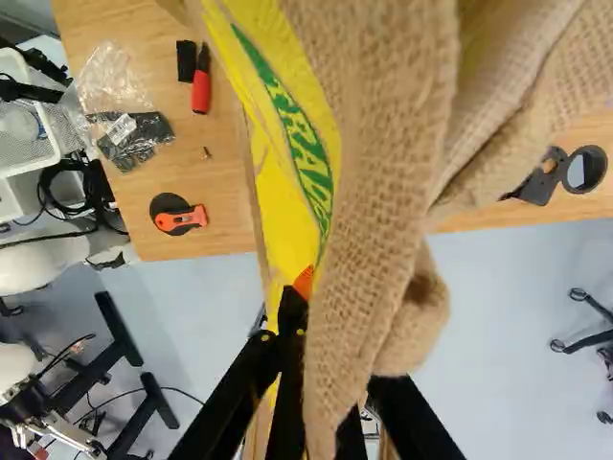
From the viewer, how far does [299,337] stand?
0.403 ft

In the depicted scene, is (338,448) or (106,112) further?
(106,112)

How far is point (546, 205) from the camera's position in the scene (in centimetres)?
43.8

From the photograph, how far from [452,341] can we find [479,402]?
0.608 meters

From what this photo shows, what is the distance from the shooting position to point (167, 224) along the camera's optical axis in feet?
1.511

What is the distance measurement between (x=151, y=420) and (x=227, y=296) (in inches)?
55.48

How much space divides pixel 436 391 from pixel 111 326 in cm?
214.6

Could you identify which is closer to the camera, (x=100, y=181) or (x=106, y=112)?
(x=106, y=112)

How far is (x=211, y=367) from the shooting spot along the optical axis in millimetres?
1553

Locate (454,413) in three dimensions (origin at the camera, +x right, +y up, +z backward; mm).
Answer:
(986, -1232, -1594)

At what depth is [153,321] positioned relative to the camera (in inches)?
56.94

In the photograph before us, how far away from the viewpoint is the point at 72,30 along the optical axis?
366mm

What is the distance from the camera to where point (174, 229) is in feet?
1.555

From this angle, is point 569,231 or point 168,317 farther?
point 168,317

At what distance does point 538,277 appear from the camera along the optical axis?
1.223 m

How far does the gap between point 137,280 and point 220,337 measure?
0.602 m

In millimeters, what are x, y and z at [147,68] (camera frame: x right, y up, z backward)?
(-284, 291, -385)

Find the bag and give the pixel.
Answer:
(370, 191)
